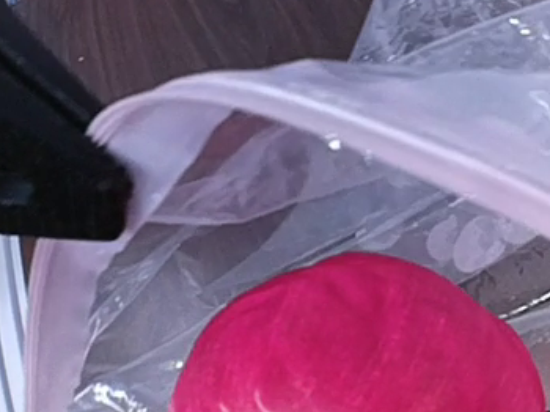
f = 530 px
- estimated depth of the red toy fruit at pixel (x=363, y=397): 7.3 cm.
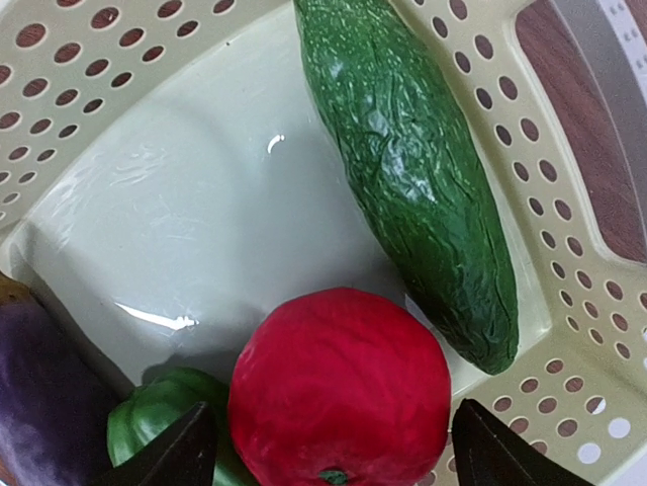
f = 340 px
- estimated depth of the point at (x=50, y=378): 9.9 cm.
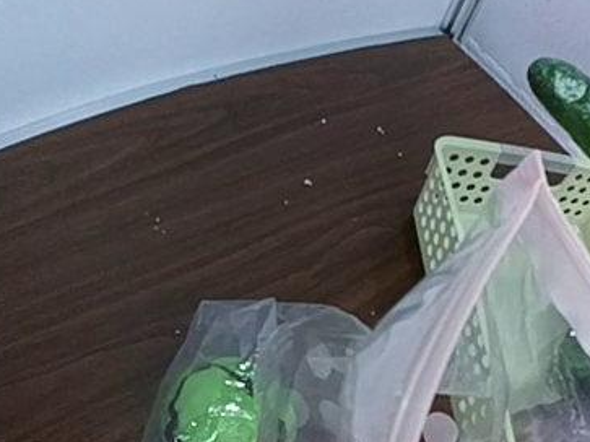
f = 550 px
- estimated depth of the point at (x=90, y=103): 50.8 cm.
